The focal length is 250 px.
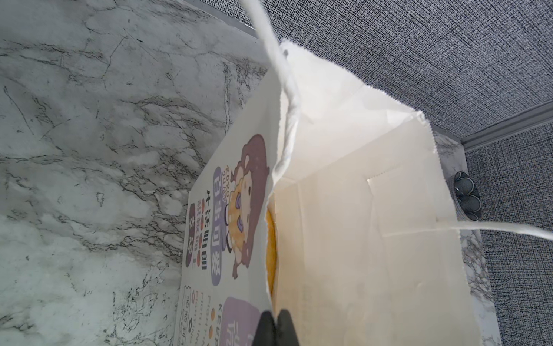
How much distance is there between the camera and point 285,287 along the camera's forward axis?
0.259 metres

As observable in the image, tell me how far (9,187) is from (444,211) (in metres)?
0.404

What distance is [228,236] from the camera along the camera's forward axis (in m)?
0.152

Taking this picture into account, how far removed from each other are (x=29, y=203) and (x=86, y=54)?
7.47 inches

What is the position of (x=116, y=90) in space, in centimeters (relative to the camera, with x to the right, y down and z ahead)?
(-21.6, -10.3, 33.1)

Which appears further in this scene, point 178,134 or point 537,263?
point 537,263

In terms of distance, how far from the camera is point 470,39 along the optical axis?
53.1 centimetres

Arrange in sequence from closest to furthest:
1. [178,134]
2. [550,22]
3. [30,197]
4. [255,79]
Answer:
[30,197] < [178,134] < [255,79] < [550,22]

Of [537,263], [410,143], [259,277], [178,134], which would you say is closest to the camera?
[259,277]

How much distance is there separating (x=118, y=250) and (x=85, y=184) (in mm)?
82

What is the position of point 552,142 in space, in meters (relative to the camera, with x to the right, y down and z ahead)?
(0.718, -0.072, 0.669)

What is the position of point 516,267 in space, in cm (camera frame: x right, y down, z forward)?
(64.2, 23.8, 67.4)

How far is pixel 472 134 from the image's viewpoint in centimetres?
81.6

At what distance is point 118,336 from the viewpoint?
0.260 m

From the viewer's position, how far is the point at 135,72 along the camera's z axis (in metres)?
0.351

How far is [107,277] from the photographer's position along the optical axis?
270mm

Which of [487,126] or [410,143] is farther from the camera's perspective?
[487,126]

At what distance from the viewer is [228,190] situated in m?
0.163

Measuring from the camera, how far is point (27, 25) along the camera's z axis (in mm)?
301

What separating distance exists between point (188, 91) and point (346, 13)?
34.1cm

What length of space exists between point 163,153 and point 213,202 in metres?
0.182

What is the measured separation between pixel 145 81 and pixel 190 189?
0.161 m

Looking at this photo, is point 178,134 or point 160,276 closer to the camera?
point 160,276
